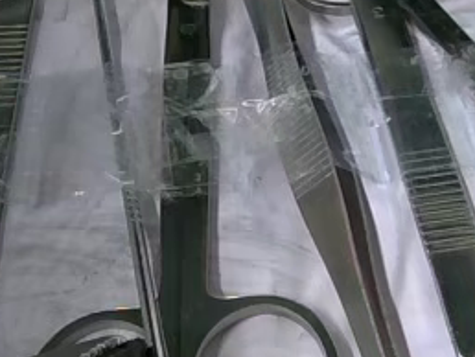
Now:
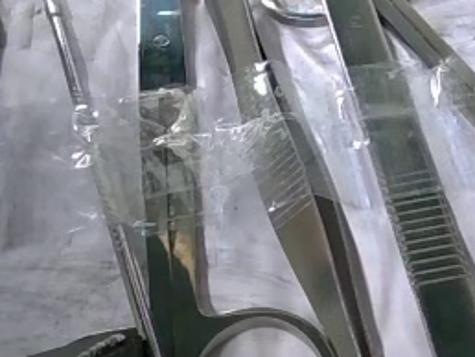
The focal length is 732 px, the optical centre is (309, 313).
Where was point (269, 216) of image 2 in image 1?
[291, 186]
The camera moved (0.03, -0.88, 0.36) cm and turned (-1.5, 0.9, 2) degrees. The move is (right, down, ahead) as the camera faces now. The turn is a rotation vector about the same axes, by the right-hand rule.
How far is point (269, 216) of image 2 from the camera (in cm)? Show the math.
Same point in image 1: (291, 186)
Lens distortion: small
Corrected for the turn = (291, 186) rotated by (1.5, -0.9, -2) degrees = (275, 167)
Parallax in y = 167 - 216 = -49 px
Pixels from centre = 167 - 313 = -146 px
Depth = (focal length * move down - pixels from centre * move ahead) / parallax = (732 * (-0.88) - (-146) * 0.36) / (-49) = (-644.16 - (-52.56)) / (-49) = -591.6 / (-49) = 12.1 cm
